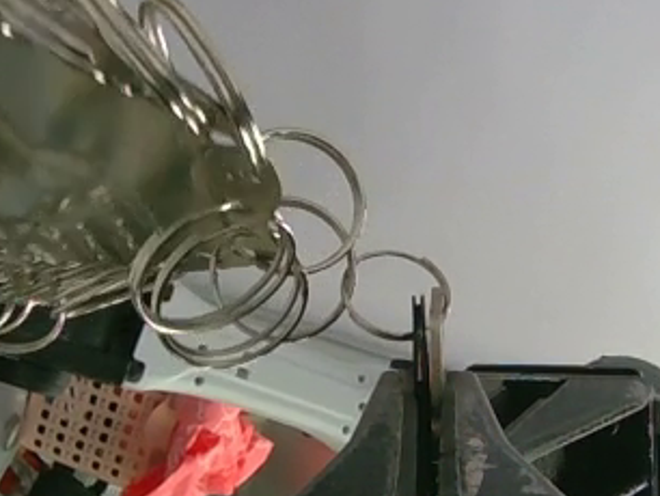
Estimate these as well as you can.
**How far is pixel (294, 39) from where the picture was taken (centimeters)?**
70.3 cm

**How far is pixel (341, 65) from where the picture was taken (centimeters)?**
70.8 cm

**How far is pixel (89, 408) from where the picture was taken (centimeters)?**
95.8 cm

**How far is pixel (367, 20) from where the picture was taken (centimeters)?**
68.1 cm

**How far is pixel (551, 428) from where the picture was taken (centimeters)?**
18.8 cm

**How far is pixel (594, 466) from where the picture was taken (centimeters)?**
19.9 cm

